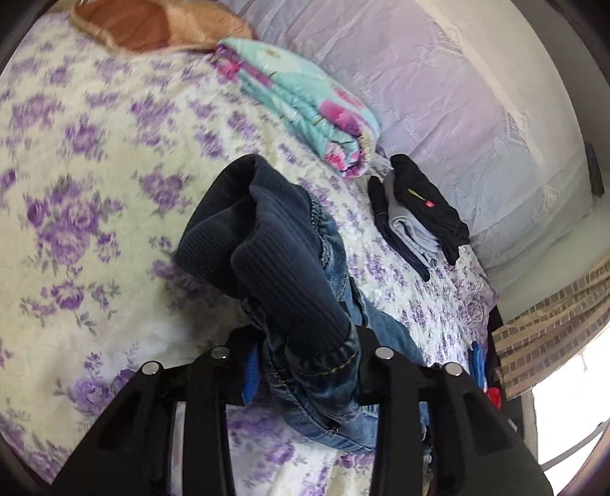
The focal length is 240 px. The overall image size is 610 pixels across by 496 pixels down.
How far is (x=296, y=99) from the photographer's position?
0.405m

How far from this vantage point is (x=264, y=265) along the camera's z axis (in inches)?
2.78

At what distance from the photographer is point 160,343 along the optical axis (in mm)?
109

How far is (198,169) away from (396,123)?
0.763 metres

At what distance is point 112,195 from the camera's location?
12.7 cm

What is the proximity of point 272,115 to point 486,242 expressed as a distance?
1004mm

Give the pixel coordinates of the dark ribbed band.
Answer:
(266,248)

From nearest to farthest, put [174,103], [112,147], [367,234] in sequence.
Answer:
[112,147], [174,103], [367,234]

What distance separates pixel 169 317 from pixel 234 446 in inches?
3.44

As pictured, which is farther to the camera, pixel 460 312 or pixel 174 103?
pixel 460 312

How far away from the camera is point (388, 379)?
0.064 m

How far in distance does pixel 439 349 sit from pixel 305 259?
1.700ft

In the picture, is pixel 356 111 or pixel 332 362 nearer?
pixel 332 362

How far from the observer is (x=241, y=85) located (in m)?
0.395

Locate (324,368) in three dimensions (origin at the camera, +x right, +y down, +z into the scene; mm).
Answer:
(8, 40, 74)

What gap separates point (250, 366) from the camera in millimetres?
76

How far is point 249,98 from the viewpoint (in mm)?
386

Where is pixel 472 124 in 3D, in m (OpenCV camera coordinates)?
(0.640, -0.475, 0.611)
